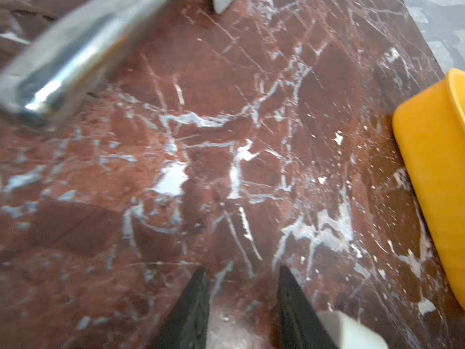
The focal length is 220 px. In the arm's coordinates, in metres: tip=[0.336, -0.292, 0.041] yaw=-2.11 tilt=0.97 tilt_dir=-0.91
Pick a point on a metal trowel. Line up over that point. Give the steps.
Metal trowel: at (81, 46)
Going straight down, the gripper lands at: (213, 275)
Gap right in the image: about -0.077 m
Gap up in the image: about 0.087 m
Image right, in the arm's axes = (cos(yaw), sin(yaw)) = (cos(-2.11), sin(-2.11)) = (-0.513, -0.858)
Image up, in the arm's axes = (-sin(yaw), cos(yaw)) = (0.858, -0.513)
Move = gap right * image right + gap up * image up = -0.077 * (-0.513, -0.858) + 0.087 * (0.858, -0.513) = (0.114, 0.021) m
Goal = tip + move = (0.336, -0.292) + (0.114, 0.021) = (0.450, -0.271) m
Distance to move = sqrt(0.114^2 + 0.021^2) = 0.116 m
Lined up before the move (within 0.02 m)? 0.116 >= 0.02, so no
